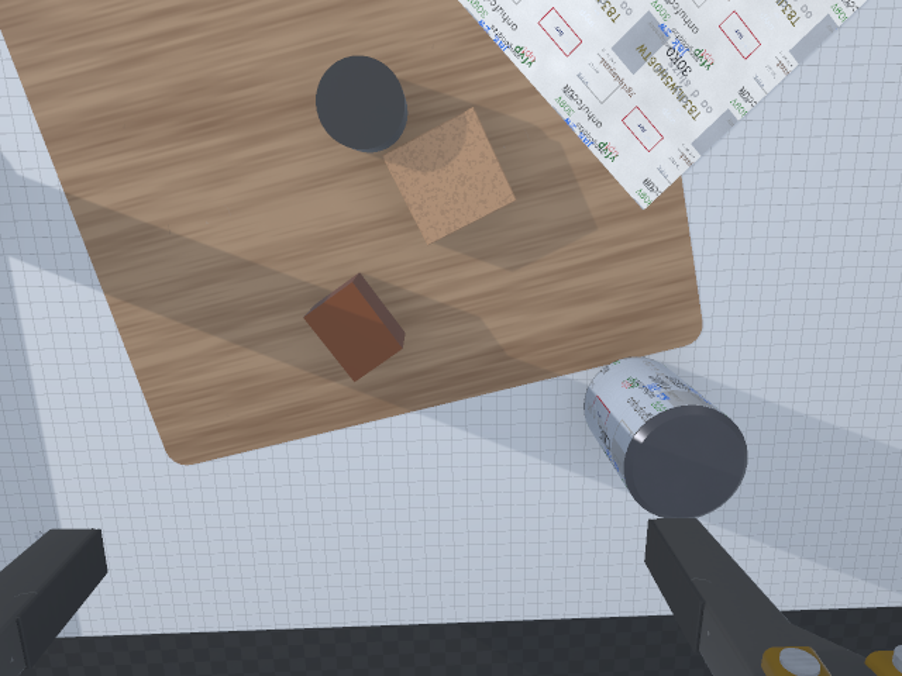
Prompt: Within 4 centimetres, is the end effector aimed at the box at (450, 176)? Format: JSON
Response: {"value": false}

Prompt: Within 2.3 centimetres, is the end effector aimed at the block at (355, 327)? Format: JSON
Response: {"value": false}

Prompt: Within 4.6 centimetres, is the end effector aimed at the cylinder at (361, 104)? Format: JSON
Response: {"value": false}

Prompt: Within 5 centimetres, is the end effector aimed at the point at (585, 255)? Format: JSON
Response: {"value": false}

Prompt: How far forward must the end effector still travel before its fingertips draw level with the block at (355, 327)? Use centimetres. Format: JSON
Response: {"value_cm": 29.5}

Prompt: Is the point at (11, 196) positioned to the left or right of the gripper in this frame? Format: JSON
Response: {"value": "left"}

